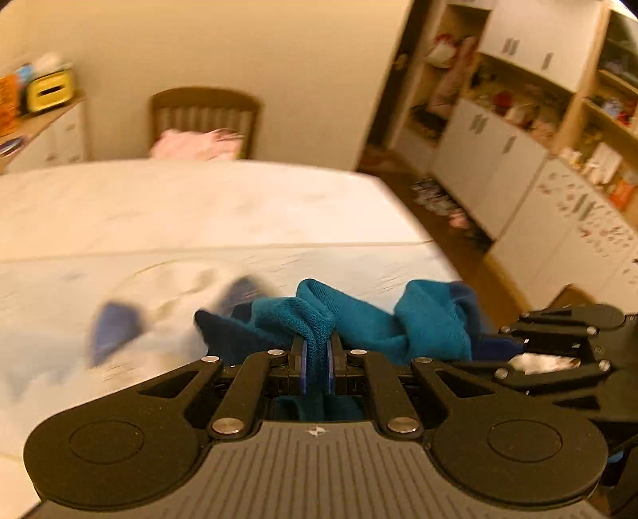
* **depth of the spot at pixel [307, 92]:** 42.6 inches
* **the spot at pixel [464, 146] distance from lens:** 84.7 inches
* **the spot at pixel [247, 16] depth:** 30.6 inches
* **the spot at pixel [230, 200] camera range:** 19.5 inches
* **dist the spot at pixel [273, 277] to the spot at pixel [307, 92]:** 39.1 inches
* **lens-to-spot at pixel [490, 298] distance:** 67.1 inches
